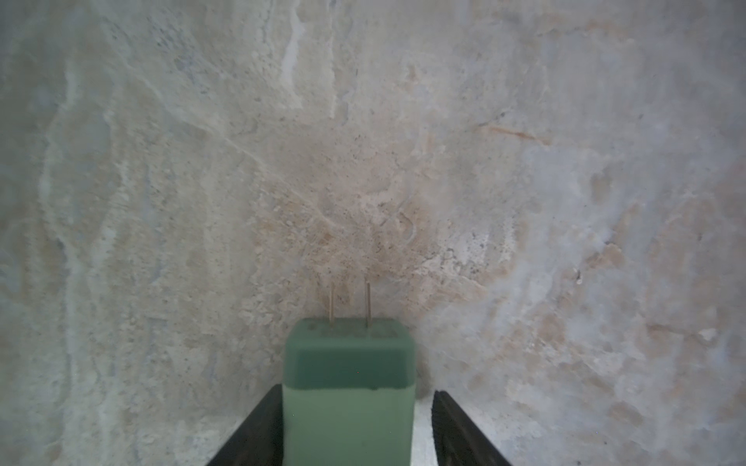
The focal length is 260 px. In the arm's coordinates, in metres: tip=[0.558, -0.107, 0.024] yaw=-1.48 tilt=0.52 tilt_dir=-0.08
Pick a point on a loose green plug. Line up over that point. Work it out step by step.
Loose green plug: pixel (349, 355)
Spot straight below the gripper: (362, 391)
Error right in the picture: about -0.006 m
Error up in the picture: about 0.019 m
Picture right, in the arm's axes = (cos(yaw), sin(yaw)) = (cos(-1.48), sin(-1.48)) = (0.091, -0.996)
Picture up, in the arm's axes = (-sin(yaw), cos(yaw)) = (0.996, 0.091)
Move = error right * picture right + error up * picture up = -0.006 * (0.091, -0.996) + 0.019 * (0.996, 0.091) = (0.018, 0.008) m
Target = tip + move = (0.558, -0.107) + (0.018, 0.008) = (0.576, -0.099) m
Length of the move = sqrt(0.018^2 + 0.008^2) = 0.01970 m
Lined up before moving (within 0.02 m)? 0.01970 < 0.02, so yes
